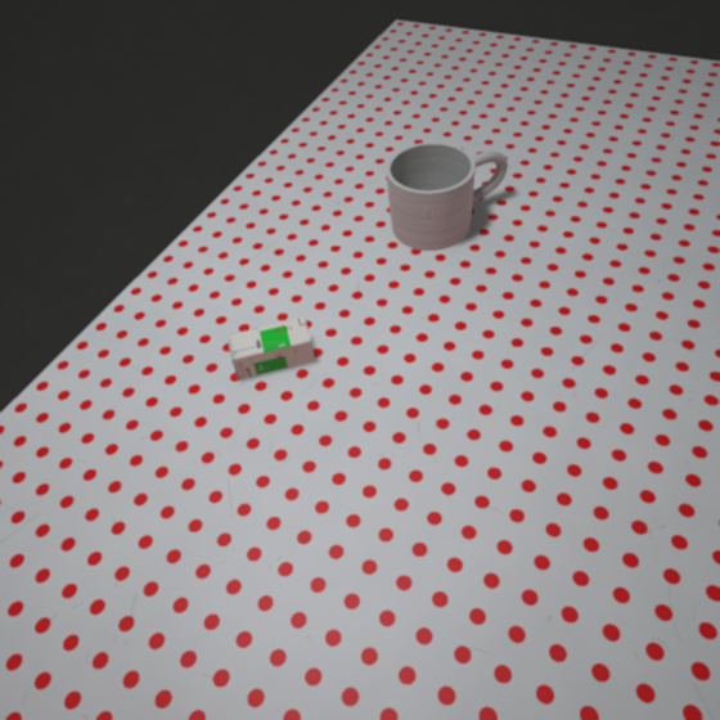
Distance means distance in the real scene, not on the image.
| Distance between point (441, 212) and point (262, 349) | 0.191 m |
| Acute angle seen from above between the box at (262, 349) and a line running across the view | 14 deg |
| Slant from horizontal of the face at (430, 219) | 88 deg |
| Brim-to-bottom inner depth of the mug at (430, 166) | 0.059 m |
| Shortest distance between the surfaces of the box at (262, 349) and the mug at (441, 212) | 0.132 m |
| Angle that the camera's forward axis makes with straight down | 41 deg |
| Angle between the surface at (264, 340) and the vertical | 90 deg |
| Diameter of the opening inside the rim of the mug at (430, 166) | 0.068 m |
